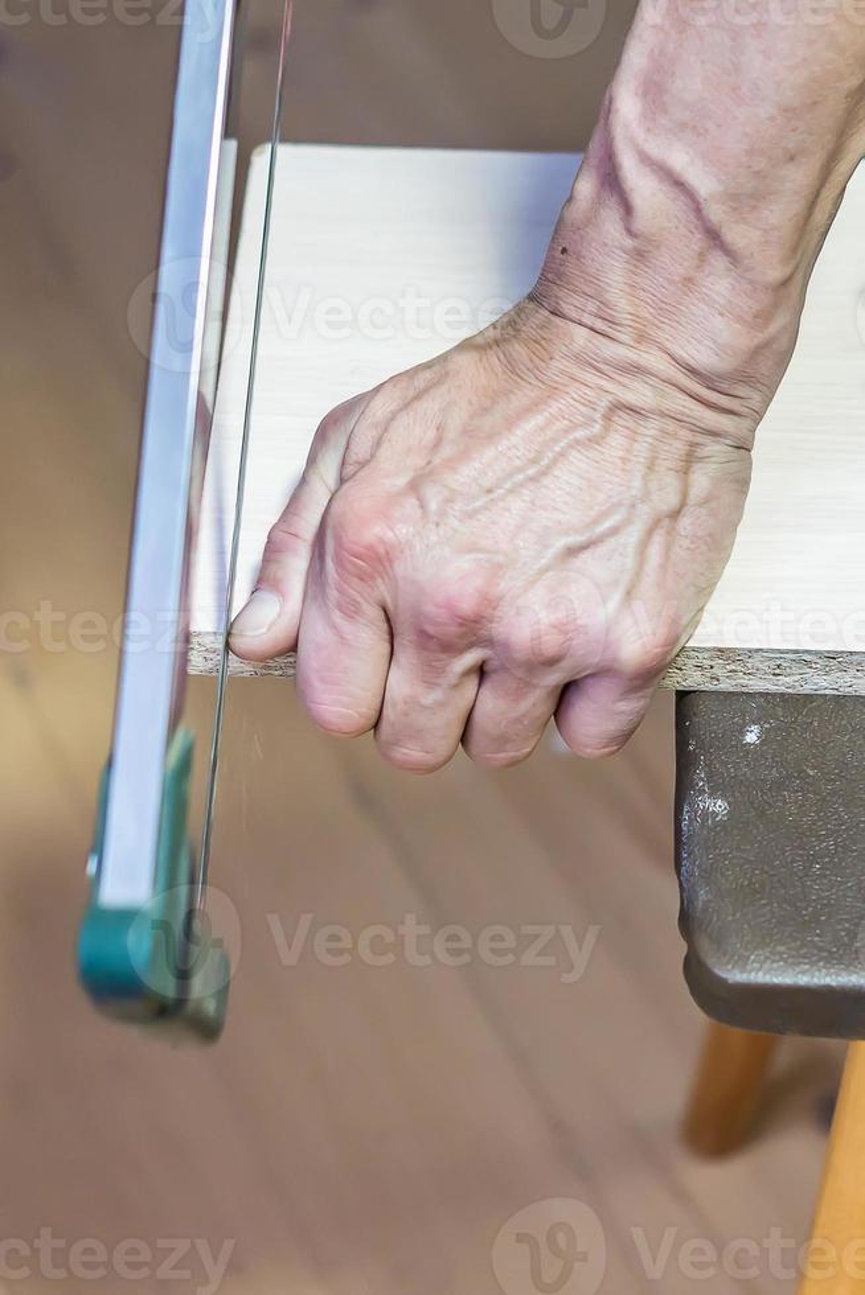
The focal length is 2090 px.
Looking at the wooden stool leg @ 726,1089, how wide is it? I need it in cm.

2.9 cm

How far off is the wooden stool leg @ 726,1089 from whoever took this picture? I need it in cm.

93.5 cm

